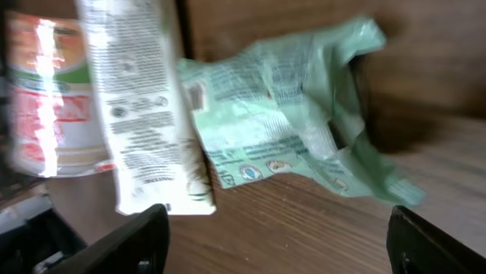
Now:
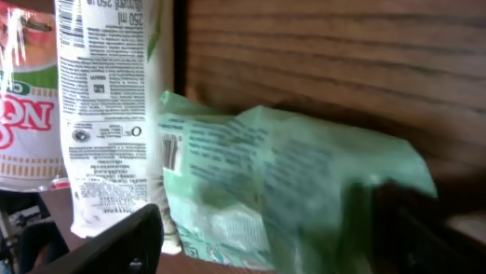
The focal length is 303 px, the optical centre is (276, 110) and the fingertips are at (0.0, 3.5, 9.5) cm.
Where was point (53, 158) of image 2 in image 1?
[94, 145]
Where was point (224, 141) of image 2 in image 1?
[237, 65]
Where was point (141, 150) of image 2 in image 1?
[169, 117]
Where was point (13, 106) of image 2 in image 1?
[58, 104]
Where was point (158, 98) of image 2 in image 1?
[175, 68]
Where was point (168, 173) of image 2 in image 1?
[199, 114]
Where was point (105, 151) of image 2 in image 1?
[139, 122]
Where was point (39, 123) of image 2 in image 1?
[80, 115]
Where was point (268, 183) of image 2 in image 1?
[275, 75]
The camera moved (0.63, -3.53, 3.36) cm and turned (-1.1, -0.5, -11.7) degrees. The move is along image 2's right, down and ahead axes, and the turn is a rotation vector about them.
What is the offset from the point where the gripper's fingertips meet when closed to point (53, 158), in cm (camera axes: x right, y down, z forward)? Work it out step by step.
Same point in image 1: (94, 145)
Lens distortion: small
Without the rotation = (94, 145) rotated by (1.1, 0.5, 11.7) degrees = (95, 102)
Disparity in y = 102 − 158 = -56 px
Pixels from centre = 102 − 110 = -8 px
Depth = (focal length × move down − pixels from centre × move ahead) ÷ disparity = (303 × (-3.53) − (-8) × 3.36) ÷ (-56) = (-1069.59 − (-26.88)) ÷ (-56) = -1042.71 ÷ (-56) = 18.6 cm
Right of the camera ≈ -13.9 cm
Down from the camera ≈ 3.0 cm
From the fingertips = (right, down, depth) − fingertips = (-13.9, 3.0, 18.6) − (0.0, 3.5, 9.5) = (-13.9, -0.5, 9.1) cm
Between the fingers? no
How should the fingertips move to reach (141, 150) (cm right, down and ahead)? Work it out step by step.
Same point in image 1: (169, 117)
Lens distortion: small
Without the rotation = (169, 117) rotated by (1.1, 0.5, 11.7) degrees = (173, 90)
Disparity in y = 90 − 150 = -60 px
Pixels from centre = 90 − 110 = -20 px
Depth = (focal length × move down − pixels from centre × move ahead) ÷ disparity = (303 × (-3.53) − (-20) × 3.36) ÷ (-60) = (-1069.59 − (-67.2)) ÷ (-60) = -1002.39 ÷ (-60) = 16.7 cm
Right of the camera = (x − centre x) × depth ÷ focal length = (141 − 276) × 16.7 ÷ 303 = -7.4 cm
Down from the camera = (y − centre y) × depth ÷ focal length = (150 − 110) × 16.7 ÷ 303 = 2.2 cm
From the fingertips = (right, down, depth) − fingertips = (-7.4, 2.2, 16.7) − (0.0, 3.5, 9.5) = (-7.4, -1.3, 7.2) cm
Between the fingers? no
